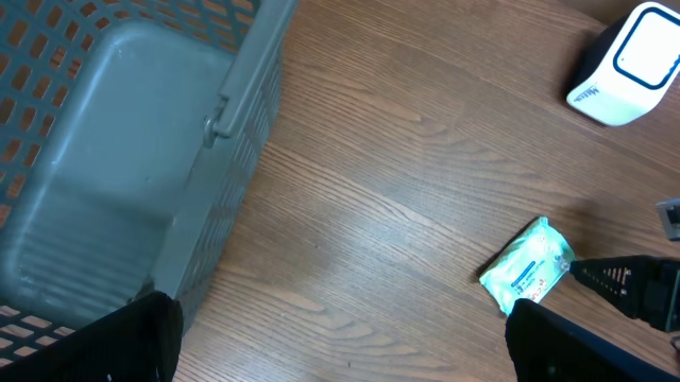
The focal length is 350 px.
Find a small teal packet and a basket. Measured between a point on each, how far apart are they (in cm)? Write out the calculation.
Small teal packet: at (527, 270), depth ≈ 43.5 cm
Basket: at (140, 79), depth ≈ 44.0 cm
Difference in the image plane ≈ 55.1 cm
Depth difference = 44.0 − 43.5 = 0.5 cm
Straight-line distance = √(difference in the image plane² + depth difference²) = √(55.1² + 0.5²) = 55.1 cm
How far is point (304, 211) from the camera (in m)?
0.45
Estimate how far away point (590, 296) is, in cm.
46.2
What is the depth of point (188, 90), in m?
0.44
